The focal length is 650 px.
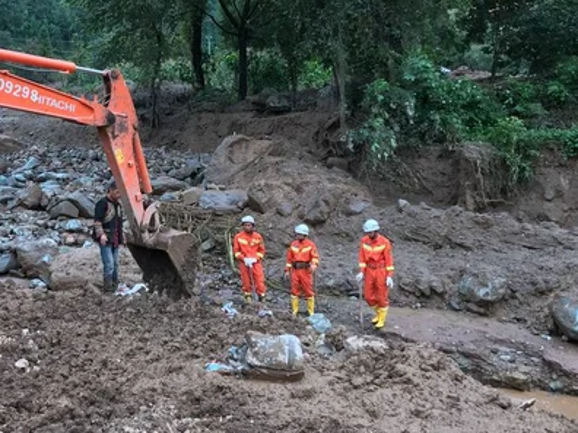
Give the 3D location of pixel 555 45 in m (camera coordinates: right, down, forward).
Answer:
(6.10, -3.93, 15.53)

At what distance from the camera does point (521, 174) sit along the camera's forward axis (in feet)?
41.3

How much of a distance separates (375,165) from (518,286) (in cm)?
419

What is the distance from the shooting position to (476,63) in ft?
79.4

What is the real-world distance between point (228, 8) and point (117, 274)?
13.6m

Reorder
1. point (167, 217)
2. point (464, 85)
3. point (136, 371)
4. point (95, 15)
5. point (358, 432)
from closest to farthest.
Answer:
point (358, 432) < point (136, 371) < point (167, 217) < point (464, 85) < point (95, 15)

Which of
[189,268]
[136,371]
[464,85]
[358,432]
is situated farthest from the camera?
[464,85]

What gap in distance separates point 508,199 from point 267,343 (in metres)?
8.39

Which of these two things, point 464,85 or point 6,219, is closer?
point 6,219

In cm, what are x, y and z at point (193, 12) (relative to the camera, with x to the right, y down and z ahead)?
(-278, -593, 1875)

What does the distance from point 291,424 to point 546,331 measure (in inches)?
215

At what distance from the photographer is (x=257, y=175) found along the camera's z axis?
12.7m

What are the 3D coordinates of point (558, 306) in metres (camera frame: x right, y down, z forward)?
(3.45, 1.16, 8.69)

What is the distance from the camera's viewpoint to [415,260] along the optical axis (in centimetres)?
1023

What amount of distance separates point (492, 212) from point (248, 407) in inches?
352

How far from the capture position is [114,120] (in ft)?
21.5

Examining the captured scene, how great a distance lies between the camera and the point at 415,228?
10955mm

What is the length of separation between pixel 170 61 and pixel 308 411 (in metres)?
18.0

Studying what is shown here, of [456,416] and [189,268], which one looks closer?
[456,416]

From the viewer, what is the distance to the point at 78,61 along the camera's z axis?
976 inches

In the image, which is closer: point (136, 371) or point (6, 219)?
point (136, 371)

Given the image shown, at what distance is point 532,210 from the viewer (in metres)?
12.5

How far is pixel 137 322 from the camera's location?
6.44 m
